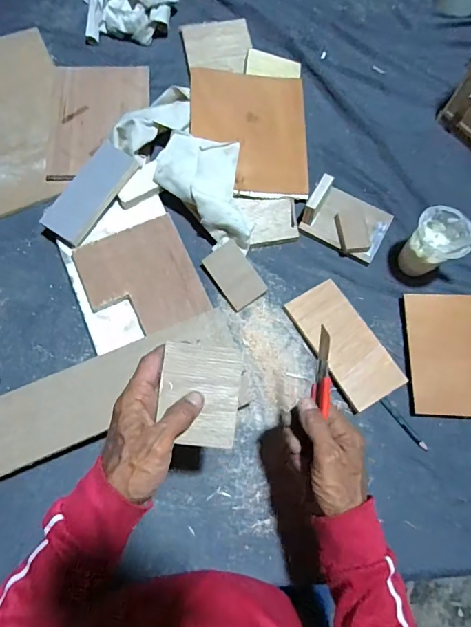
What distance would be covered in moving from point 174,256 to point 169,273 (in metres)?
0.025

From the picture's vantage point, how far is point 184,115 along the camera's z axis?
0.623 m

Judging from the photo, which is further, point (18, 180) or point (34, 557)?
point (18, 180)

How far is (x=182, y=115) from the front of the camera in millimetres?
623

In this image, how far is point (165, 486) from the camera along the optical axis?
0.508 m

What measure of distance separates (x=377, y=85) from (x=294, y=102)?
0.167 meters

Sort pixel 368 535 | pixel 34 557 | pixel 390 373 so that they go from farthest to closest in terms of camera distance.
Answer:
pixel 390 373 → pixel 368 535 → pixel 34 557

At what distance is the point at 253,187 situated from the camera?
0.605m

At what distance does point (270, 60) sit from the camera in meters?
0.675

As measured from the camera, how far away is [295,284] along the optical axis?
1.935 ft

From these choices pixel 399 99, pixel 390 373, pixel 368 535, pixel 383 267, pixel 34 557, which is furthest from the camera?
pixel 399 99

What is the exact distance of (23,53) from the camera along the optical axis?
26.68 inches

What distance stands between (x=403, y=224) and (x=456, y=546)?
425 mm

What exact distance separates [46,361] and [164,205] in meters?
0.265

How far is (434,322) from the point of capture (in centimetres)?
55.8

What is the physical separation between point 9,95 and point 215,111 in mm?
327

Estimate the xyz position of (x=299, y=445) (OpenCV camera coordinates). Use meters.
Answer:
(0.062, 0.129, 0.407)

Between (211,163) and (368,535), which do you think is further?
(211,163)

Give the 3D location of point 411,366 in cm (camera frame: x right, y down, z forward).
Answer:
(23.0, 6.9, 54.7)

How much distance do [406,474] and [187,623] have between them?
0.302 meters

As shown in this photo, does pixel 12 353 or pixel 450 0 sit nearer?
pixel 12 353

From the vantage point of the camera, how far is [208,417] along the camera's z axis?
0.366 meters

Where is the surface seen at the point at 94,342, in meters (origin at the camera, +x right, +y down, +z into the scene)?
(-0.181, 0.037, 0.537)
